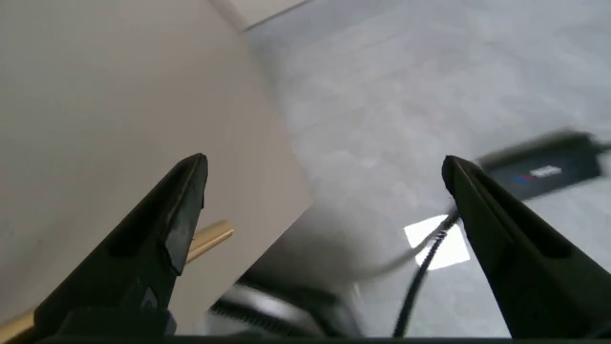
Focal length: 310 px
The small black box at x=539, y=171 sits 62.8 centimetres from the camera.
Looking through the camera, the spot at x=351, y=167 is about 71.5 centimetres away.
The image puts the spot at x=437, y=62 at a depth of 67.6 centimetres.
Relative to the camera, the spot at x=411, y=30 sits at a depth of 68.6 centimetres.
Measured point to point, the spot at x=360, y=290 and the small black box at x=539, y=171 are 45.2 centimetres apart.
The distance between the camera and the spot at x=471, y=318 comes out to 69.4 centimetres.
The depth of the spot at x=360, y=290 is 72.2 centimetres.
